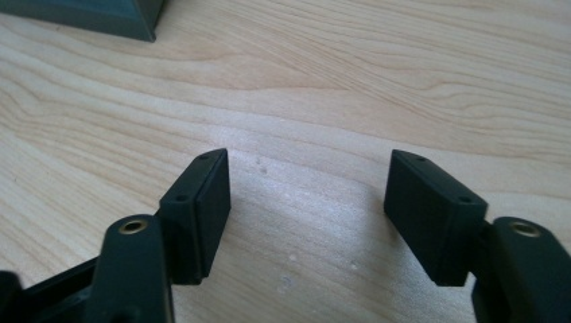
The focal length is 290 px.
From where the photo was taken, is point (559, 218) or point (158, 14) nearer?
point (559, 218)

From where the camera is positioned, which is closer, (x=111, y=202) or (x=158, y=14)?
(x=111, y=202)

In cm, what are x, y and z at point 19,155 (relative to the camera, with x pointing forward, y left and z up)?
(12.0, 11.0, 0.2)

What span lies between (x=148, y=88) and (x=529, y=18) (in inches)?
8.35

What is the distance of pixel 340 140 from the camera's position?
0.412ft

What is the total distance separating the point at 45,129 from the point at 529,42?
0.244m

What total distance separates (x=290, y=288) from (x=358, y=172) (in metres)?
0.052

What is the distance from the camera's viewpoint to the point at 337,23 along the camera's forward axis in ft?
0.527

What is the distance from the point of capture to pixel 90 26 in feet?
0.499

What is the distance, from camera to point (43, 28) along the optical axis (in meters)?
0.156

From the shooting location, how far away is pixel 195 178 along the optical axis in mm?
77

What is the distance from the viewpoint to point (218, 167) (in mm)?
85

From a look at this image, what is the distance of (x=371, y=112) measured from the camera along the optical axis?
0.133 metres

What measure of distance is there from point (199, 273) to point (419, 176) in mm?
62

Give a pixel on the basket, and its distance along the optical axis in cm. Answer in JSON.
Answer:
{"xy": [86, 18], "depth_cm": 14.9}

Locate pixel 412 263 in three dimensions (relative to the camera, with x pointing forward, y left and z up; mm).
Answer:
(102, -45, -36)

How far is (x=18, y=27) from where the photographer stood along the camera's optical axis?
0.156 m

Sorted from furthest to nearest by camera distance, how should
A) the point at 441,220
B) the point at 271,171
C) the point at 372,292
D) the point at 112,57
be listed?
the point at 112,57, the point at 271,171, the point at 372,292, the point at 441,220
